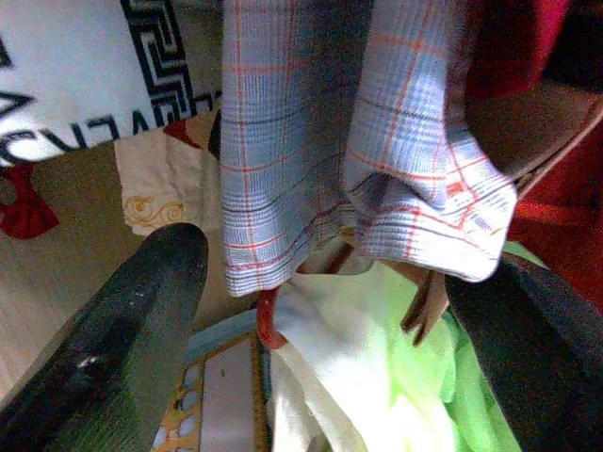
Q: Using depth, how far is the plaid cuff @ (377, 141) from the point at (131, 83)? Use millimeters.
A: 64 mm
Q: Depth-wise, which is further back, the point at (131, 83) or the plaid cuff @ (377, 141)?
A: The point at (131, 83)
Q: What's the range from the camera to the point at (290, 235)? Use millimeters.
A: 99 mm
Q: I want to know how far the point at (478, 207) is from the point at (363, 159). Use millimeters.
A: 23 mm
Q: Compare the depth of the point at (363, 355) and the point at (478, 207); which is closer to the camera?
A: The point at (478, 207)
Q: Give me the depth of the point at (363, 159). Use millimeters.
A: 66 mm
